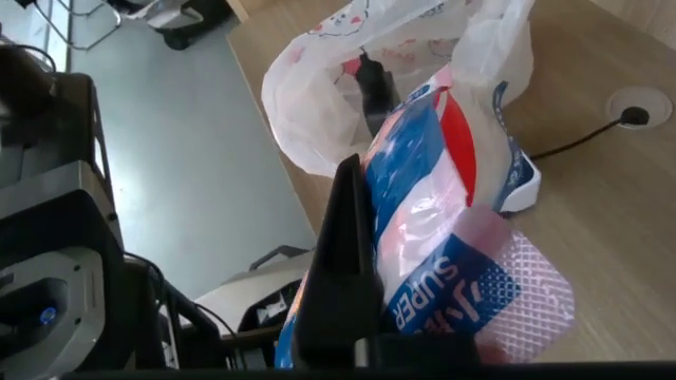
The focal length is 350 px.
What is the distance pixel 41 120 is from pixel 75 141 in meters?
0.066

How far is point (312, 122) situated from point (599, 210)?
0.349 metres

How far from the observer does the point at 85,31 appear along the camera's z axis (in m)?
2.662

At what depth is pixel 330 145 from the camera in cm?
47.3

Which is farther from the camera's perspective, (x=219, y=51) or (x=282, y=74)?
(x=219, y=51)

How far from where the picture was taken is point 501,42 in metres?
0.370

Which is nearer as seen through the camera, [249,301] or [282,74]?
[282,74]

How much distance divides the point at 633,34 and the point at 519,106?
15.8 centimetres

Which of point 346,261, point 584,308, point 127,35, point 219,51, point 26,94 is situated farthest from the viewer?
point 127,35

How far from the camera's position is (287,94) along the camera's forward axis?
454mm

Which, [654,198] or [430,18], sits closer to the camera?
[654,198]

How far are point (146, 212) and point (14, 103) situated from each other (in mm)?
1363

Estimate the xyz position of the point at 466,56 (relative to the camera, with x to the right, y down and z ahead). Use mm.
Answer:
(159, -166, 427)

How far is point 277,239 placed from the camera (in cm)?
138.2

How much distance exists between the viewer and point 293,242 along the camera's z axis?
1.346 metres

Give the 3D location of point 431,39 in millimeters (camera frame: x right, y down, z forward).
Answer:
(137, -222, 507)

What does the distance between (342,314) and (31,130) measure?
21.22 inches

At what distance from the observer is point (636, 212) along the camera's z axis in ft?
1.121

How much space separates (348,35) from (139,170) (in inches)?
68.98

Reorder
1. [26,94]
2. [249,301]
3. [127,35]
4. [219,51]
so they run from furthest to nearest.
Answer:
[127,35]
[219,51]
[249,301]
[26,94]

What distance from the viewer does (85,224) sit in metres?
0.379

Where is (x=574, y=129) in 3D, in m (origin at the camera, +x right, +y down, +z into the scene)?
(0.271, -0.070, 0.395)

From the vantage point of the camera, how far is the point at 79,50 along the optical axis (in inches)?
101.35
